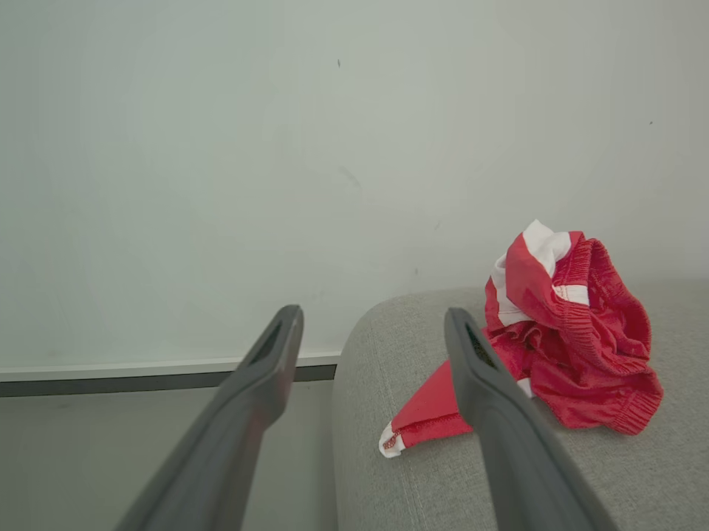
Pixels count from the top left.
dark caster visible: Nope.
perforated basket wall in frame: Nope.
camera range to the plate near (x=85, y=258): Not in view.
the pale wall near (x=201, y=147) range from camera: 56.2 cm.
